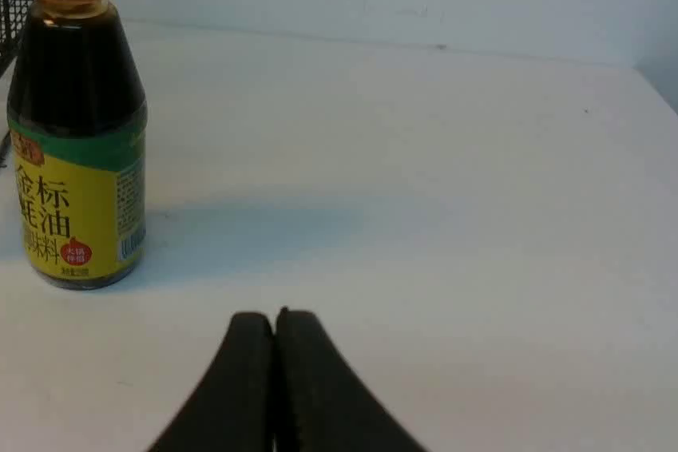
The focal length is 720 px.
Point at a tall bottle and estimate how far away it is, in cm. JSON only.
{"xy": [77, 101], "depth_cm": 27.6}
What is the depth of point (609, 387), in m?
0.32
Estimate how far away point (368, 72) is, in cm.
54.3
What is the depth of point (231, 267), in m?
0.36
